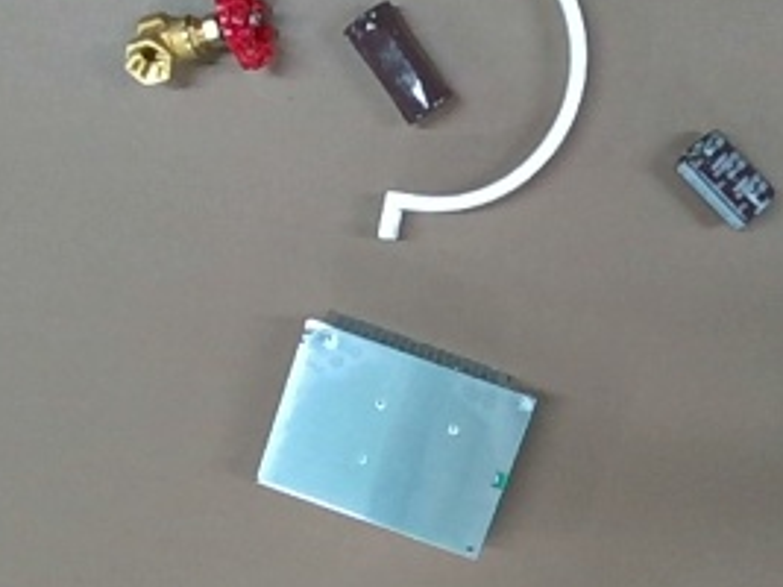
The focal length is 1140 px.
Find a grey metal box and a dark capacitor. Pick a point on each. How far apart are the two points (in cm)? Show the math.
Grey metal box: at (397, 435), depth ≈ 61.6 cm
Dark capacitor: at (403, 66), depth ≈ 59.7 cm
Difference across the image ≈ 19.6 cm
Depth difference = 61.6 - 59.7 = 1.9 cm
Straight-line distance = √(difference across the image² + depth difference²) = √(19.6² + 1.9²) = 19.7 cm
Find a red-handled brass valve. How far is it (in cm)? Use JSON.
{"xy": [200, 39], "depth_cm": 60.2}
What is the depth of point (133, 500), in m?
0.679
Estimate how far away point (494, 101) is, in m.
0.619
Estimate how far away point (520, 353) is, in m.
0.641
